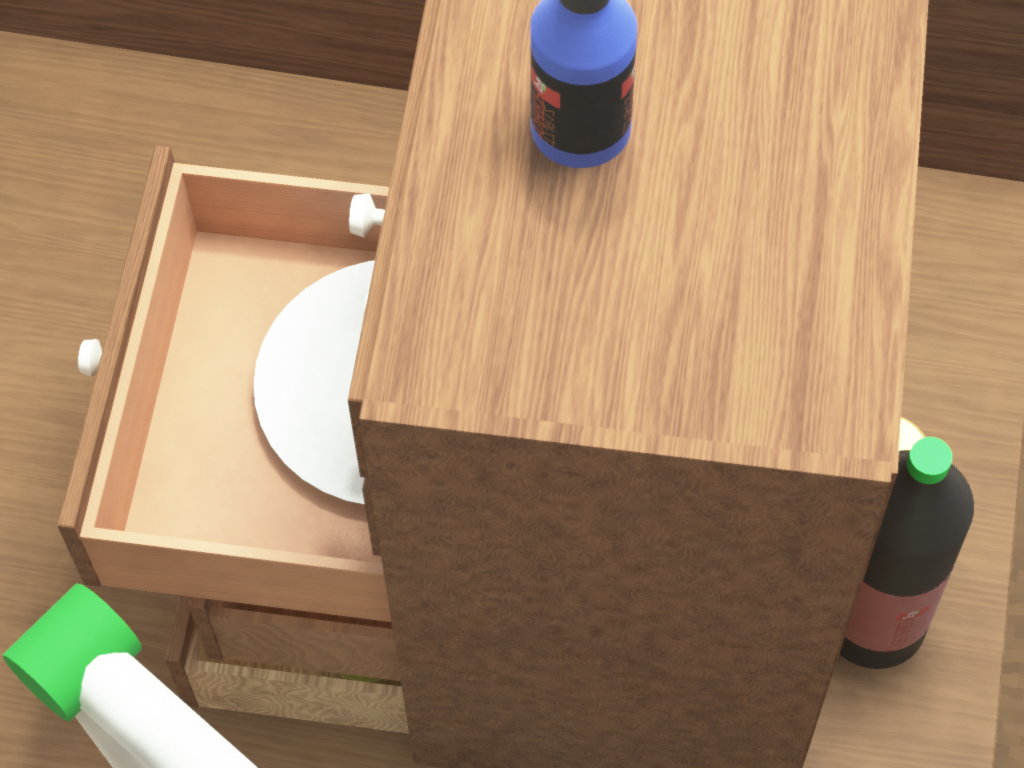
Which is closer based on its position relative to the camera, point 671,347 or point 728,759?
point 671,347

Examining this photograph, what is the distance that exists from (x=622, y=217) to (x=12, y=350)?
2.773 feet

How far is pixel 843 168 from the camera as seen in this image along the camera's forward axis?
1357mm

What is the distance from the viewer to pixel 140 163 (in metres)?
2.102

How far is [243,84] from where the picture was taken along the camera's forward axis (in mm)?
2143

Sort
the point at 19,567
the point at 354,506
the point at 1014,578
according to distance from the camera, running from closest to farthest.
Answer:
1. the point at 354,506
2. the point at 19,567
3. the point at 1014,578

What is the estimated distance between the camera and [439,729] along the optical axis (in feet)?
5.706

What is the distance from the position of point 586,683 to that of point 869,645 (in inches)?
12.47

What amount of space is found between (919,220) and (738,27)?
0.699 metres

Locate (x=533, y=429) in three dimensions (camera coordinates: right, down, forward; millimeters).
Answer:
(12, 26, 1276)

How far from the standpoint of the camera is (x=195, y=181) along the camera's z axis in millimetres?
1698

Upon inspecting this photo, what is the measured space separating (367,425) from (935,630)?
0.754 meters

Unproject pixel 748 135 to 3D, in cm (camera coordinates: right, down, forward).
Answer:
(14.4, -15.2, 136.9)

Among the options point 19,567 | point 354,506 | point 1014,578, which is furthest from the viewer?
point 1014,578

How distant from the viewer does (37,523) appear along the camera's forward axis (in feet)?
6.329

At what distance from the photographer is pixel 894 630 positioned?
1782 millimetres

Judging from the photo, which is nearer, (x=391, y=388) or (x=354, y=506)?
(x=391, y=388)

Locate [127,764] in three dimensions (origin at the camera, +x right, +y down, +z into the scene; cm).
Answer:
(-24.1, 23.9, 140.7)

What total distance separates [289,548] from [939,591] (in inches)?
20.01

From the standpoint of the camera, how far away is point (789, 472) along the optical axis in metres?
1.264

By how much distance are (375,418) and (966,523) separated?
22.32 inches

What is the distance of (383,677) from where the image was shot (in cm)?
171.5
